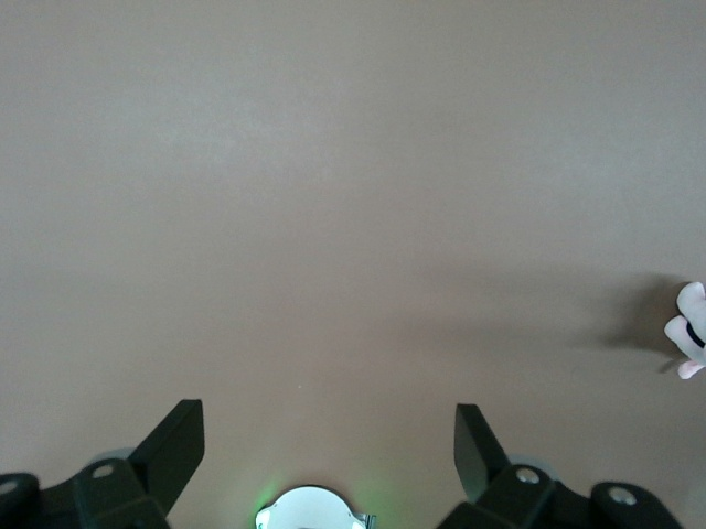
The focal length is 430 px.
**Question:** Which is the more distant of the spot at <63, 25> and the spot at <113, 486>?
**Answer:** spot at <63, 25>

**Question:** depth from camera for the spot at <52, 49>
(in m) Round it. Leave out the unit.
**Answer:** 0.60

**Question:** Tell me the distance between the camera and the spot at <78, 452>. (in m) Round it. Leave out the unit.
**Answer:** 0.72

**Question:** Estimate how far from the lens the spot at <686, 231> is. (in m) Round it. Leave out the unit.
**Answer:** 0.60

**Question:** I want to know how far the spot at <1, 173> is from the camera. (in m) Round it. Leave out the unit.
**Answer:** 0.64

